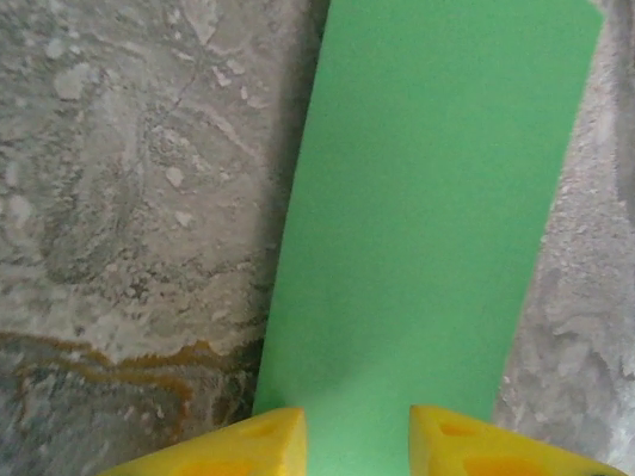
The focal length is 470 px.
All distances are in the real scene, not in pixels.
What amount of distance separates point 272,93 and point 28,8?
35 mm

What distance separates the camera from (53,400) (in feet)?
0.238

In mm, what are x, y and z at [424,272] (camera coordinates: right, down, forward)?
(25, 8, 110)

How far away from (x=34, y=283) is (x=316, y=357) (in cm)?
5.2

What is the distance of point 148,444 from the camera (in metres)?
0.084

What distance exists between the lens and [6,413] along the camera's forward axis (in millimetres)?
69

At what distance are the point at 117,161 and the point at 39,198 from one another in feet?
0.037

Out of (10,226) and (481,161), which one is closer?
(10,226)

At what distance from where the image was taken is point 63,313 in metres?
0.071

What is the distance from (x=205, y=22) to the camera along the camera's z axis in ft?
0.237

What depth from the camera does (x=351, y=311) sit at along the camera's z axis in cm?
9.9

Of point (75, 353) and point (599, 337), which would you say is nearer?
point (75, 353)

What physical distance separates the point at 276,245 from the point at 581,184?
115 mm

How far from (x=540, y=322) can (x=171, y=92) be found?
0.141 m

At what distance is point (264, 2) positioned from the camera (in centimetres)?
7.6

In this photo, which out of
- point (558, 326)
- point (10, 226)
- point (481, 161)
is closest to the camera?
point (10, 226)

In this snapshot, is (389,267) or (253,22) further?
(389,267)

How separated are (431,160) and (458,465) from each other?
0.064 m

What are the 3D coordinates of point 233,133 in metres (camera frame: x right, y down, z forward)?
(-0.014, -0.017, 0.079)

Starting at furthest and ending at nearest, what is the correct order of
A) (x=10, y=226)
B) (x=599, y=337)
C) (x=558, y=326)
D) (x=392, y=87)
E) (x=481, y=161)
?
(x=599, y=337) → (x=558, y=326) → (x=481, y=161) → (x=392, y=87) → (x=10, y=226)

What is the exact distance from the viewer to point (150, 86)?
0.070 m

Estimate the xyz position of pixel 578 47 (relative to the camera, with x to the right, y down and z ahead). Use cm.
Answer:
(7.2, -5.3, 12.6)

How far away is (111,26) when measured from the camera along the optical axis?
0.066 metres
